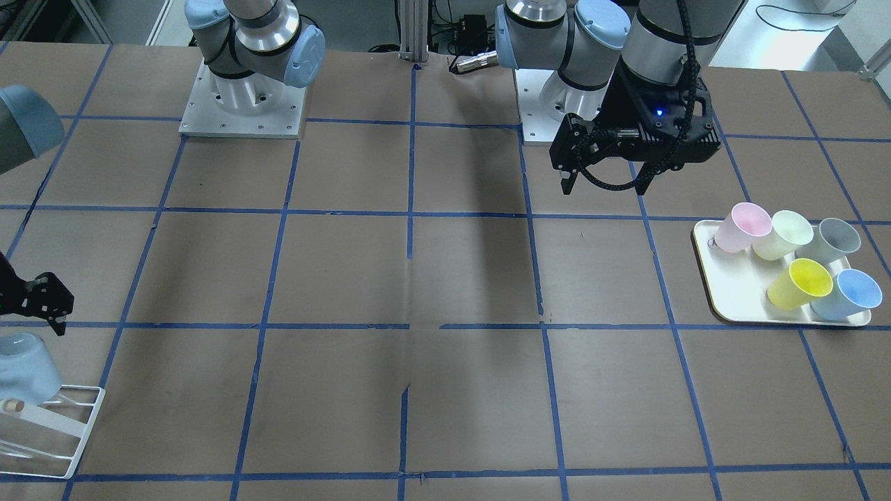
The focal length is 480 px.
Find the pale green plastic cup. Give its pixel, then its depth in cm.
(791, 230), 93.0 cm
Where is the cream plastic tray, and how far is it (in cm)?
(736, 282), 92.2 cm
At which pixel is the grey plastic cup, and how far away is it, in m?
(833, 238), 0.917 m
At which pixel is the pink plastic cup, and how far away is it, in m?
(745, 222), 0.942 m
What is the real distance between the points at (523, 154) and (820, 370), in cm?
67.5
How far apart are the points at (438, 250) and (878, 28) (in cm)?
268.4
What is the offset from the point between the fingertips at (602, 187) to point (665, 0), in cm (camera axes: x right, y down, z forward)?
-1.5, -12.3, -20.4
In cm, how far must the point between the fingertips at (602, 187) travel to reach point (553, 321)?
33.7
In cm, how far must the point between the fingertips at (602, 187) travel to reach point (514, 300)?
34.0
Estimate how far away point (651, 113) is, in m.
0.426
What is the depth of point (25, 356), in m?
0.637
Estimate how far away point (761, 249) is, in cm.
94.2
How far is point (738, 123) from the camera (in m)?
1.144
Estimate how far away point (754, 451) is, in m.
0.773
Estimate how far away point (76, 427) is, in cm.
71.7
